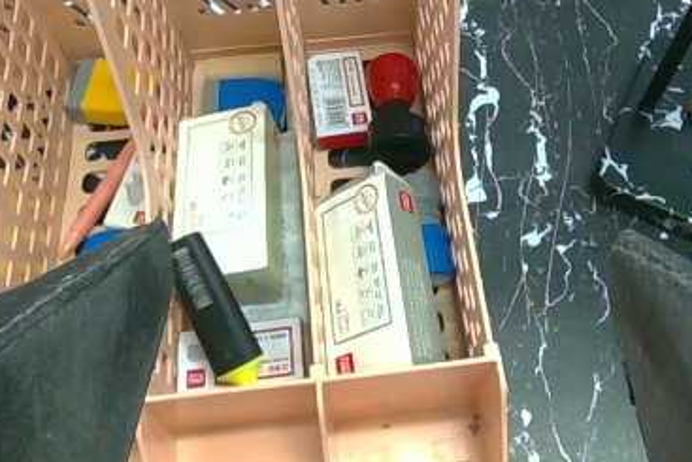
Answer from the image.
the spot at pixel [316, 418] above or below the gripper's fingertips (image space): Below
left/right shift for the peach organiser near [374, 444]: Left by 1.0 centimeters
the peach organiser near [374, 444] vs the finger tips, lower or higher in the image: Lower
